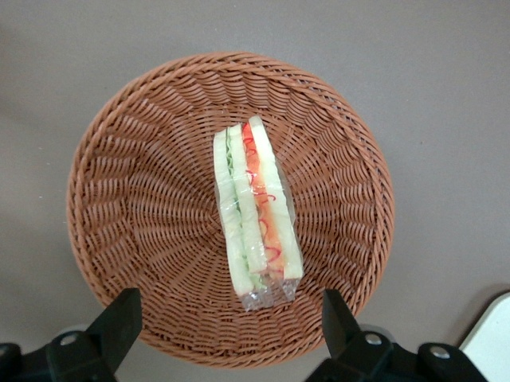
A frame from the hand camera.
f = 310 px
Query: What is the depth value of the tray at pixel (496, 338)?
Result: About 346 mm
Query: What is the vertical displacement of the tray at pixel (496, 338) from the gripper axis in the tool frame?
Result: Down by 138 mm
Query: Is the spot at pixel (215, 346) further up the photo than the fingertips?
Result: No
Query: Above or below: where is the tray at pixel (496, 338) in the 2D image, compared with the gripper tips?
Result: Below
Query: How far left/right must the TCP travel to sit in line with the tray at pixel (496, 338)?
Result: Right by 281 mm
